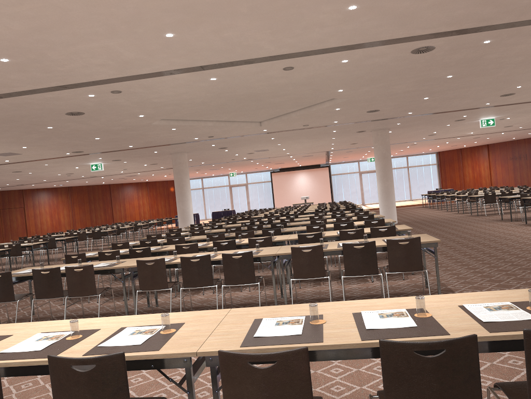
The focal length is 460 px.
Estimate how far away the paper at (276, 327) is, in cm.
287.4
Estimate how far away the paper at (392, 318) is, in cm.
280.9
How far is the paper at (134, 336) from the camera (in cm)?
299.1
